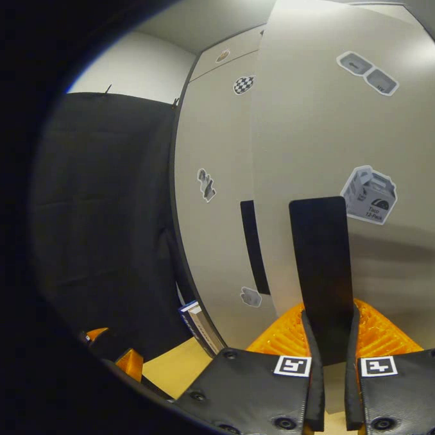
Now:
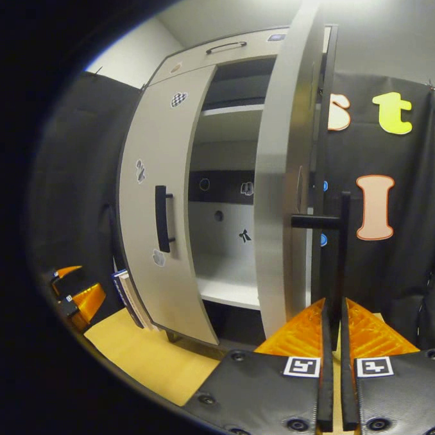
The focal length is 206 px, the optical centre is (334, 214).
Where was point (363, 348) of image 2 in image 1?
on the gripper
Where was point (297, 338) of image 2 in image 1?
on the gripper
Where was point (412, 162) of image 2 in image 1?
out of view
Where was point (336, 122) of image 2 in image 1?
hidden
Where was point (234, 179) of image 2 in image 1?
hidden
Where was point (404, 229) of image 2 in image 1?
out of view
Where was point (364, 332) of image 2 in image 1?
on the gripper
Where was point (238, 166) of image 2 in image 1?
hidden
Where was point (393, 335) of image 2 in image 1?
on the gripper
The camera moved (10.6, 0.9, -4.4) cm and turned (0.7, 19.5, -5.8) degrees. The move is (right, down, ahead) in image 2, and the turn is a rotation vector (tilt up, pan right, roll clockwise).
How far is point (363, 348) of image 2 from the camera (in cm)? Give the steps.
Same point in image 1: it moves with the camera, so can't triangulate
Estimated depth ≈ 7.4 cm
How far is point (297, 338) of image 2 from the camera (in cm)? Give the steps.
Same point in image 1: it moves with the camera, so can't triangulate
Estimated depth ≈ 8.4 cm
